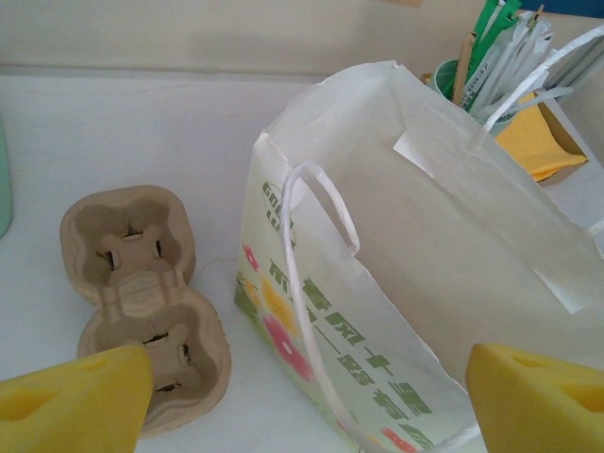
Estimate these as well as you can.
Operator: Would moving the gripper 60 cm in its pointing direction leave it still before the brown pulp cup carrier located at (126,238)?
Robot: No
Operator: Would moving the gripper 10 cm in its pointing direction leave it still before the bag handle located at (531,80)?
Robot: Yes
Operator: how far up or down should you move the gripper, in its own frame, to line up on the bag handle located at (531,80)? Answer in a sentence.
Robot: The TCP, moving up or down in the tool frame to center on the bag handle located at (531,80), needs to go 5.6 cm up.
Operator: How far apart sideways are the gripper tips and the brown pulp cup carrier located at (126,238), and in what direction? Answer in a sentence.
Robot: The lateral move that lines the hand up with the brown pulp cup carrier located at (126,238) is 17.7 cm left.
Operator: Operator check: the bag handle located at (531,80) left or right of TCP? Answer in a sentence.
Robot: In this image, the bag handle located at (531,80) sits on the gripper's right.
